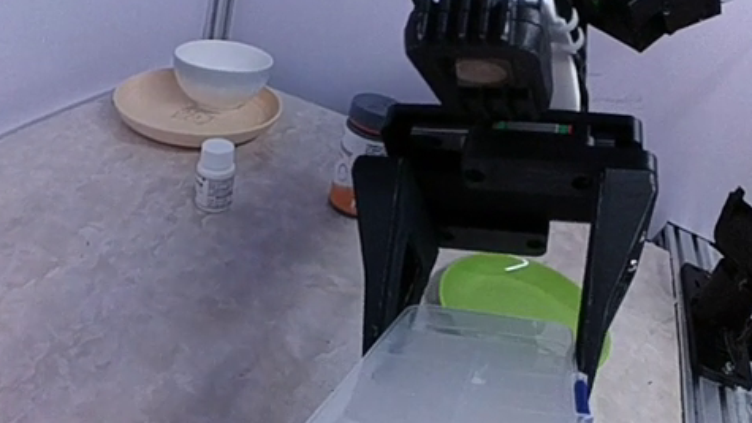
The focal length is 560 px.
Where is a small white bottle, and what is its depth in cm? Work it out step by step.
Position in the image: (217, 165)
Edge pixels: (211, 211), (219, 138)
Size in the image = √((219 − 211)² + (211 − 138)²) = 73 px
Real size ≈ 6.3 cm
Distance from the camera = focal length × real size / size in the image = 560 × 6.3 / 73 = 48.3 cm
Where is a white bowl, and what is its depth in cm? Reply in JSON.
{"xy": [220, 73], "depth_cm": 57.1}
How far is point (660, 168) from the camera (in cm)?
70.3
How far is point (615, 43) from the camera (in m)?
0.65
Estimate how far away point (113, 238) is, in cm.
40.4
